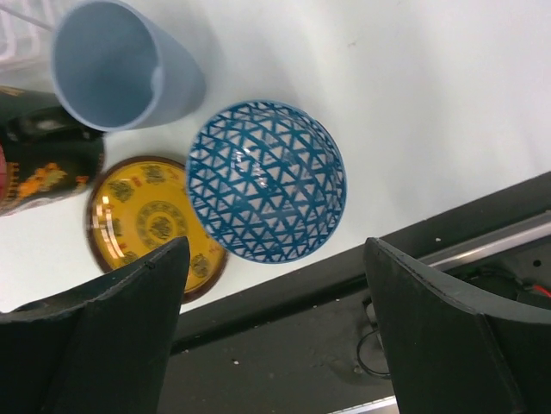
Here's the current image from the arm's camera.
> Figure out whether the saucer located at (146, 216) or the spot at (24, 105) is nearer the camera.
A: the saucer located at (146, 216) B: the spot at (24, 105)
B: the spot at (24, 105)
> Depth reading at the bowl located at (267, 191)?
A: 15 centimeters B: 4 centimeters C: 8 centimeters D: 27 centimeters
D: 27 centimeters
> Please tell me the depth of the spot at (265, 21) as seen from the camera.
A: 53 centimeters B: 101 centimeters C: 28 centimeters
C: 28 centimeters
